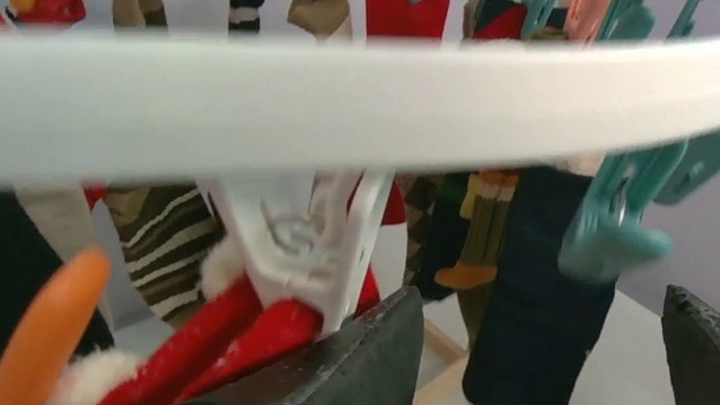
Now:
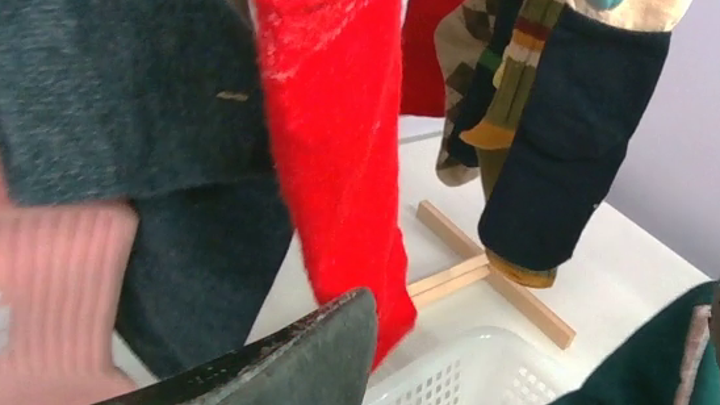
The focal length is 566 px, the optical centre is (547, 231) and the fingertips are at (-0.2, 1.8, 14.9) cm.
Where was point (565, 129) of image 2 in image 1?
[544, 277]
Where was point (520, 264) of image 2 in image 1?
out of view
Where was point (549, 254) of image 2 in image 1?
out of view
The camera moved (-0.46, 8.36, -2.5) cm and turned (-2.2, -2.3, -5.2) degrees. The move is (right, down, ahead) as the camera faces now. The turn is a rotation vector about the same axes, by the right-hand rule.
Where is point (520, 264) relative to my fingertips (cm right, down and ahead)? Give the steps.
Match in image 1: out of view, so can't triangulate
Estimated depth ≈ 39.7 cm
Right of the camera = (x − centre x) × depth ÷ focal length = (520 − 547) × 39.7 ÷ 566 = -1.9 cm
Down from the camera = (y − centre y) × depth ÷ focal length = (264 − 231) × 39.7 ÷ 566 = 2.3 cm
Offset = (right, down, depth) − fingertips = (-1.9, 2.3, 39.7) − (-0.2, 1.8, 14.9) = (-1.7, 0.5, 24.8) cm
Would the fingertips close on that exact spot? no
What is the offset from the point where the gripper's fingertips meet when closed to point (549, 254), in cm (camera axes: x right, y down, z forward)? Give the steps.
Match in image 1: out of view, so can't triangulate
Estimated depth ≈ 38.7 cm
Right of the camera = (x − centre x) × depth ÷ focal length = (549 − 547) × 38.7 ÷ 566 = 0.1 cm
Down from the camera = (y − centre y) × depth ÷ focal length = (254 − 231) × 38.7 ÷ 566 = 1.6 cm
Offset = (right, down, depth) − fingertips = (0.1, 1.6, 38.7) − (-0.2, 1.8, 14.9) = (0.3, -0.2, 23.8) cm
Would the fingertips close on that exact spot? no
